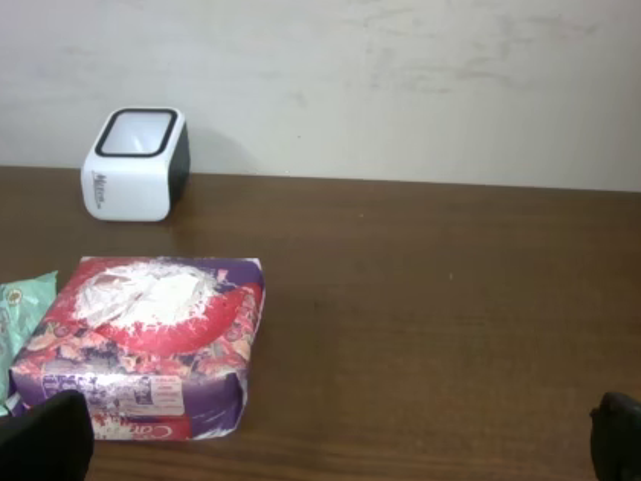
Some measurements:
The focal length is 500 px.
How far off is the surface at [147, 289] from whoever took this picture?
Approximately 313 millimetres.
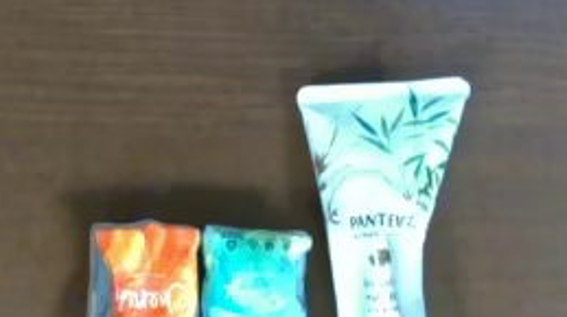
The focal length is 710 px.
How far off is the surface at [42, 294] from whoever took this picture?
Approximately 335 millimetres.
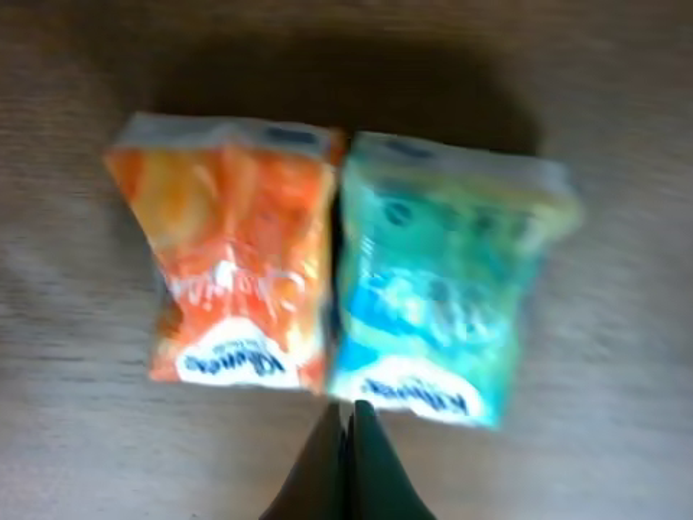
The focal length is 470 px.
How far off is the surface at [511, 64] from whoever took this picture?
Approximately 107 millimetres.
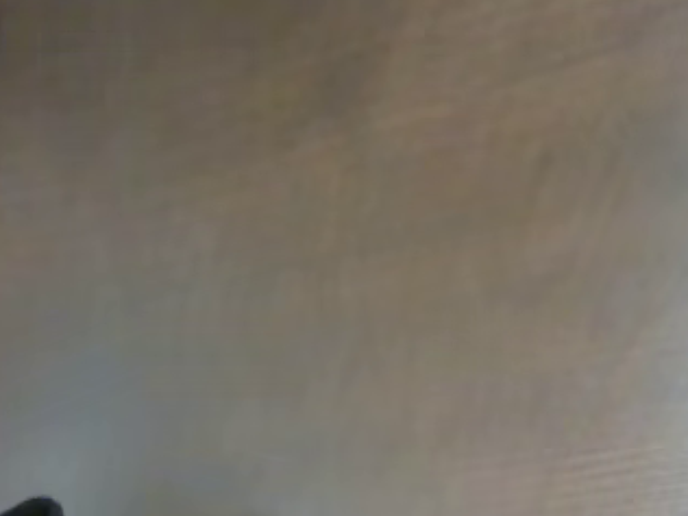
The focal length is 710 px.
How far off is the surface at [671, 220] from whoever took this picture?
Approximately 182 millimetres.
